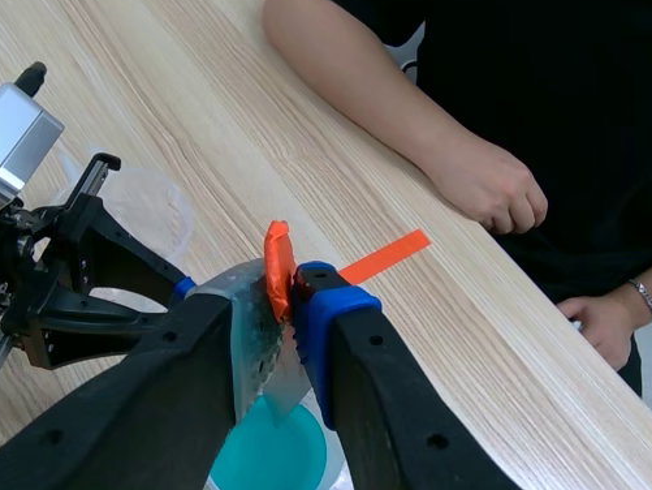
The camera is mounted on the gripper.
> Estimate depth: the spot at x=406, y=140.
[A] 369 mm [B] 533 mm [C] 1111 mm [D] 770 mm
B
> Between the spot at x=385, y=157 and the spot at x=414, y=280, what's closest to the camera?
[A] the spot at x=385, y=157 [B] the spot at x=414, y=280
B
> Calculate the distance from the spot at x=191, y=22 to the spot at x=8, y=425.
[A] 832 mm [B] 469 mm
B
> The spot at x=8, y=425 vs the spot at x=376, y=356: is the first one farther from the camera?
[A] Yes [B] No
A
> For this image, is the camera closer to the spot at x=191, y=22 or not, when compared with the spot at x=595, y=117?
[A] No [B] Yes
A
